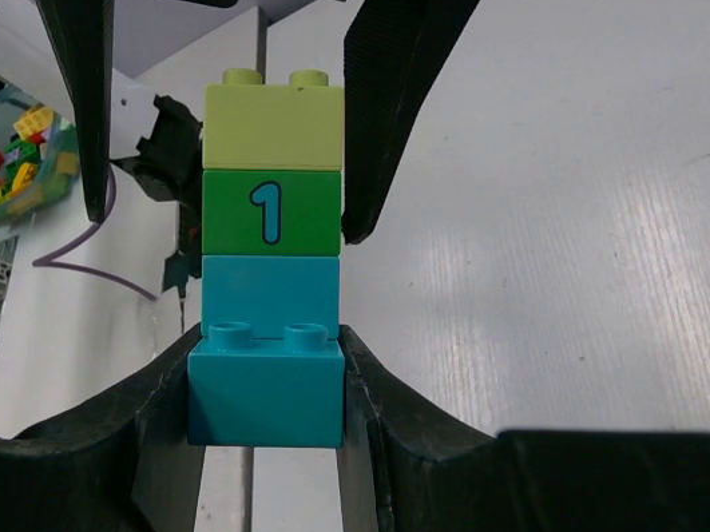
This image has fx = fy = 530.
How long is the green brick, measured along its longest visible side?
Answer:
Looks like 0.031 meters.
What gripper opening do I need for the green brick?
Answer:
0.018 meters or so.
What's the camera depth reading for the teal bricks?
Answer:
Its depth is about 0.110 meters.
